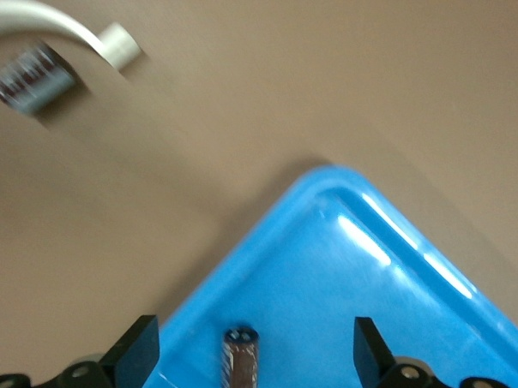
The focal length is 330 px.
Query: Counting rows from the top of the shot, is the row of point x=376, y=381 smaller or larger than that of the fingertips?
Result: larger
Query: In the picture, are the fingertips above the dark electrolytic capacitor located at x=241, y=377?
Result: yes
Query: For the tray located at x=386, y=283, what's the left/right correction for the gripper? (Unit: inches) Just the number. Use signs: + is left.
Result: -4.1
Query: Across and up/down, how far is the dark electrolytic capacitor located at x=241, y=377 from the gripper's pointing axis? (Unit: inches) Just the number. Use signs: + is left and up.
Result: 0.7, -3.3
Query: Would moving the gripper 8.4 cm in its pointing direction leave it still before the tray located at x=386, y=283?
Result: yes
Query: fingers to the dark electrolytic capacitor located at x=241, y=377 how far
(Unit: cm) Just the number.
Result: 12.8
